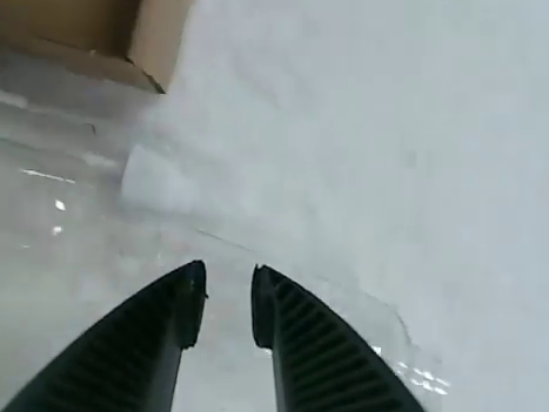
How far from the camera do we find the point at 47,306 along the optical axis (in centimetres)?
20.7

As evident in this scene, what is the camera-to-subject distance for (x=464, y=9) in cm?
21.6

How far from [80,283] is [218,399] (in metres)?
0.072

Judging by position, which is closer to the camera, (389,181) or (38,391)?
(38,391)

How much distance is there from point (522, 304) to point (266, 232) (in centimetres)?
10.5

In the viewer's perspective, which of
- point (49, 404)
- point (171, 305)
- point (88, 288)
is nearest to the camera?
point (49, 404)

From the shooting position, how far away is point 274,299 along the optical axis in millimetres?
126

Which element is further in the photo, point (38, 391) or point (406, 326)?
point (406, 326)

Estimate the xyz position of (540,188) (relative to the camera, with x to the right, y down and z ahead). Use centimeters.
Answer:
(10.4, -0.7, 21.5)

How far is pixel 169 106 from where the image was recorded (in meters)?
0.207

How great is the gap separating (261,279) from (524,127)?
0.136m

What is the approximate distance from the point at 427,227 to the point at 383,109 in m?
0.049

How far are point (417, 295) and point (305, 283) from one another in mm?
45

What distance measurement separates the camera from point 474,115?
0.214 meters

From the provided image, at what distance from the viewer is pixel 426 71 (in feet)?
0.700

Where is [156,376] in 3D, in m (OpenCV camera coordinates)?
(-0.022, 0.032, 0.099)

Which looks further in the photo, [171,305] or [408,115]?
[408,115]

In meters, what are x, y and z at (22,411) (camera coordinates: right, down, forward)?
(-0.041, 0.033, 0.083)

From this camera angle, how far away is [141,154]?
0.680 ft

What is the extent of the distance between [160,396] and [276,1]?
161 mm

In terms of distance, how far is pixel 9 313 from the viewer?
20.7 cm

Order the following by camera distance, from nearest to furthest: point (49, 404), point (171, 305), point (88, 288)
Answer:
point (49, 404)
point (171, 305)
point (88, 288)

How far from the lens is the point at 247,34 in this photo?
20.9 centimetres
